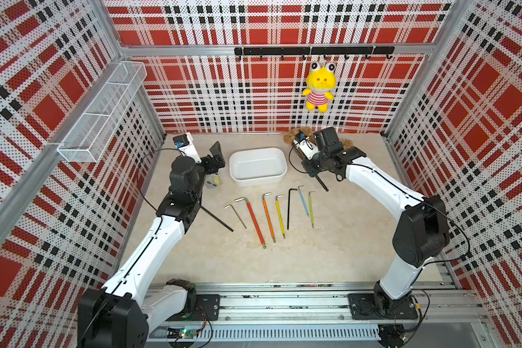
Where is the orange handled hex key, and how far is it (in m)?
(268, 217), 0.943 m
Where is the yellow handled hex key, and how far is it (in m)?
(279, 213), 0.955 m
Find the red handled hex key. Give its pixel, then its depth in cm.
(251, 211), 95.7 cm
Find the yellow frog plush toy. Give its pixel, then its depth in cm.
(320, 79), 92.9 cm
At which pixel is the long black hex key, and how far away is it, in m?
(201, 206), 0.977 m
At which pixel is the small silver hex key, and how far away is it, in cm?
(229, 205), 97.7 cm
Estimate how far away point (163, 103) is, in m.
1.136
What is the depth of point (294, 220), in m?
0.943
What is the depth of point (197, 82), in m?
1.057
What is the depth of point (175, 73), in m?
1.012
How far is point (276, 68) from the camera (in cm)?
100.5
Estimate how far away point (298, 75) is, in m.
1.037
